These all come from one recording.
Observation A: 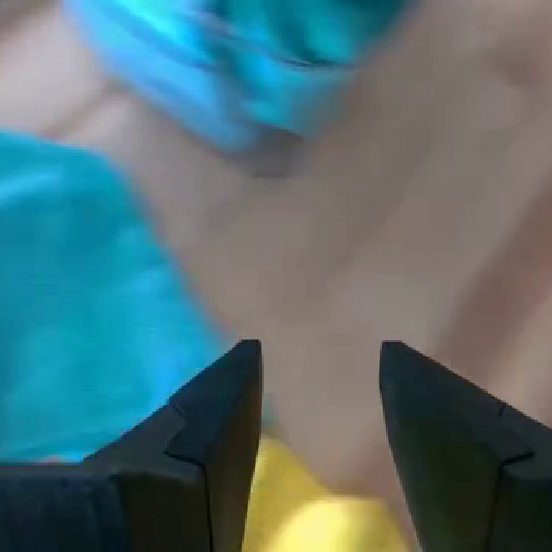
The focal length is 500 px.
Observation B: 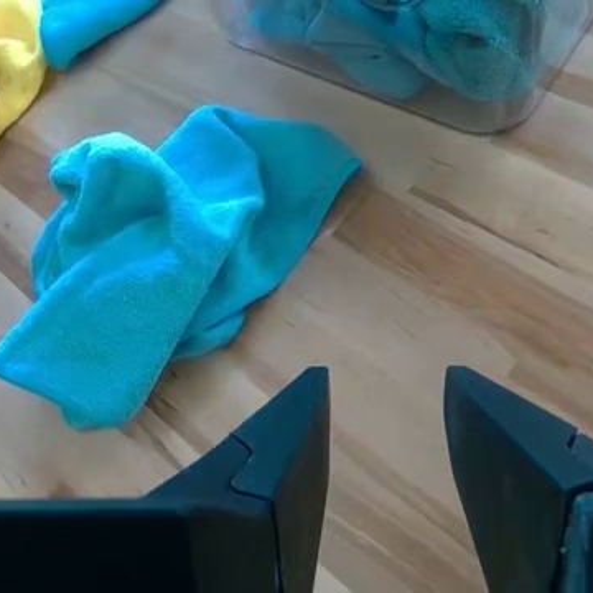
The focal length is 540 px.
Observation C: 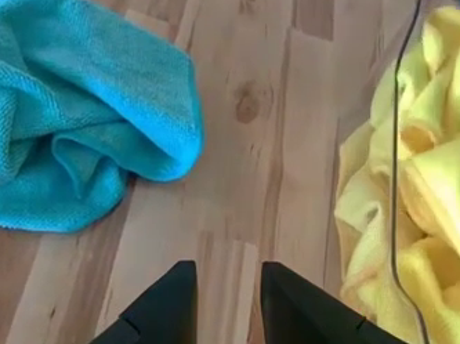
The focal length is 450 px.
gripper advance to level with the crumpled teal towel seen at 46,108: 0.149 m
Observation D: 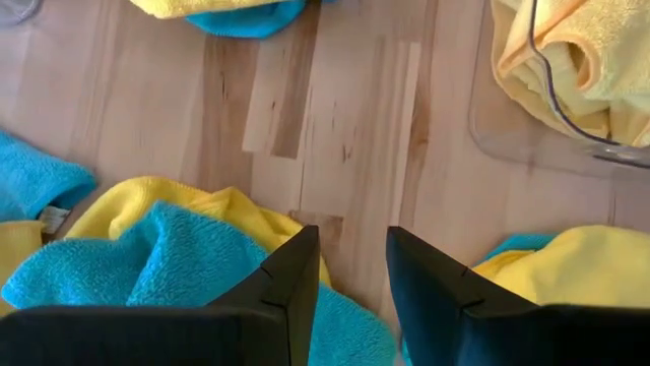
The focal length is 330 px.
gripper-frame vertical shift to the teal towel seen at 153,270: down 0.057 m
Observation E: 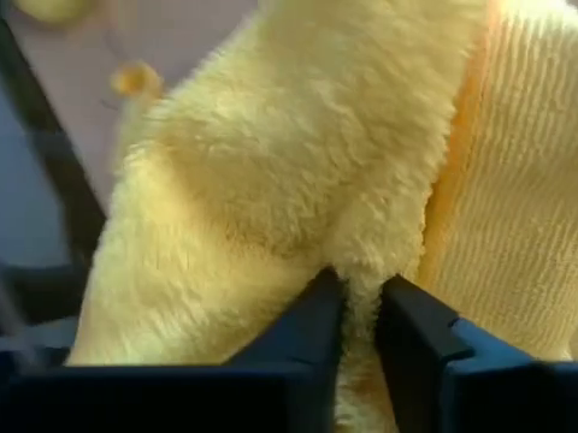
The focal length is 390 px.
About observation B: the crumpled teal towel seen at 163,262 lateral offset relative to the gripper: left 0.098 m
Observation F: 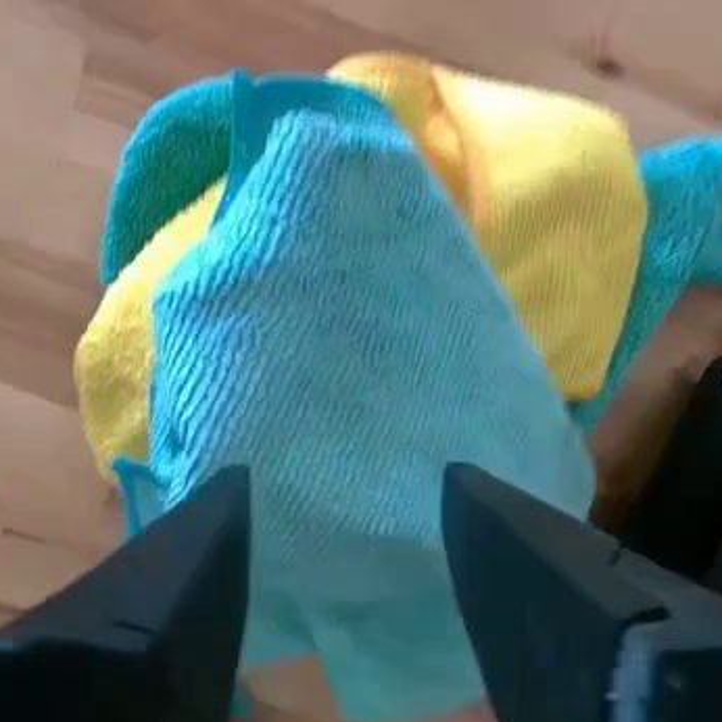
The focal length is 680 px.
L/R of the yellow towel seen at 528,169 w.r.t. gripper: right
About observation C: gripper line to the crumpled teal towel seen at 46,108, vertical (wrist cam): up 0.023 m
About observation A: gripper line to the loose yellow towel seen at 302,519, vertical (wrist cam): down 0.115 m
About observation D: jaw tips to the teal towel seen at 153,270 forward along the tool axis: 0.066 m
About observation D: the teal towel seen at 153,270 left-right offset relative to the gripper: left 0.112 m
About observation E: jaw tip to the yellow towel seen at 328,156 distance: 0.037 m
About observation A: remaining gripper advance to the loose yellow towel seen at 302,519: 0.069 m
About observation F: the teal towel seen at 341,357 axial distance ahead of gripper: 0.048 m
